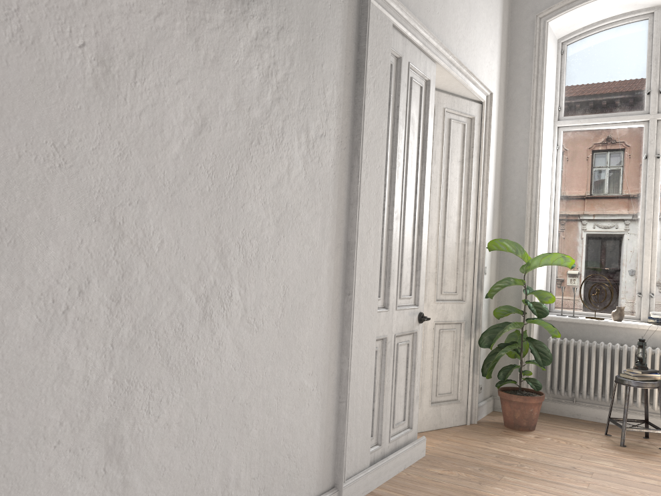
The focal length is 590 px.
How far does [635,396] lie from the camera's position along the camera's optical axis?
210 inches

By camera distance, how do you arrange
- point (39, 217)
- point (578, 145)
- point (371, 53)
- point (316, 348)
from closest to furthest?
point (39, 217)
point (316, 348)
point (371, 53)
point (578, 145)

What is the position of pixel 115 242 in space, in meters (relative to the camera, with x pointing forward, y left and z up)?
(1.92, 0.69, 0.02)

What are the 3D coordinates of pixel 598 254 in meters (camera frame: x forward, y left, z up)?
(5.78, -2.62, -0.07)

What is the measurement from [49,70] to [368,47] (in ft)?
6.56

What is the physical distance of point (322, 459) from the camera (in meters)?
3.07

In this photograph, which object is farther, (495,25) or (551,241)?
(551,241)

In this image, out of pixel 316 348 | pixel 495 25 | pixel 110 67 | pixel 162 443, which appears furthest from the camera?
pixel 495 25

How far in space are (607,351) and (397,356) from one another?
2.50 m

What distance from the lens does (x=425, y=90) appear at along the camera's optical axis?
4.17m

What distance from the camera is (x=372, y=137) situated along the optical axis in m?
3.42

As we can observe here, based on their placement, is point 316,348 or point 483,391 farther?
point 483,391

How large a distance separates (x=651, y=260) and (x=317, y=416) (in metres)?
4.03

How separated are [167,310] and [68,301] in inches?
15.9

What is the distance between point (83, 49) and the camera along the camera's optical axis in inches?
70.6

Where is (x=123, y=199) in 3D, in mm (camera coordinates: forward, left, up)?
(1938, 676, 159)

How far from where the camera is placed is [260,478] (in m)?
2.62

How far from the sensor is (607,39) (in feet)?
19.1

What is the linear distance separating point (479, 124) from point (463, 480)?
2955mm

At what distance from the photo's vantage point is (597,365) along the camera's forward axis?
18.1ft

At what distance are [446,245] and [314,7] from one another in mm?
2629

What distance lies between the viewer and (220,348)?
2.36 meters

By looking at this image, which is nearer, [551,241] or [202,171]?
[202,171]
